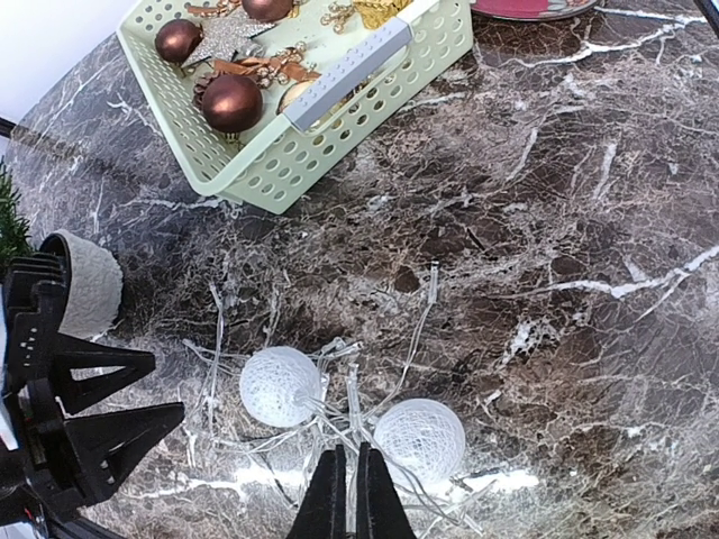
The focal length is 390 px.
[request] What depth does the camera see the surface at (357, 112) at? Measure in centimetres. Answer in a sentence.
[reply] The camera is separated from the surface at (357, 112) by 22.6 cm.
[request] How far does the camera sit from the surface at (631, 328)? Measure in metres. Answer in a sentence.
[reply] The surface at (631, 328) sits 0.180 m from the camera.
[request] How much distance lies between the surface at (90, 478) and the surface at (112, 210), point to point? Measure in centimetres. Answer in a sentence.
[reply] The actual distance between the surface at (90, 478) and the surface at (112, 210) is close to 29.8 cm.
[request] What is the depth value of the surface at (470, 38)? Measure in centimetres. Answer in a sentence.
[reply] From the lens, the surface at (470, 38) is about 22.1 cm away.
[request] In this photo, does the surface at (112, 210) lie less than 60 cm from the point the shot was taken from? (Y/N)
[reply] Y
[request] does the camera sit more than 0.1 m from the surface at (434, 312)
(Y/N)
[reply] Y
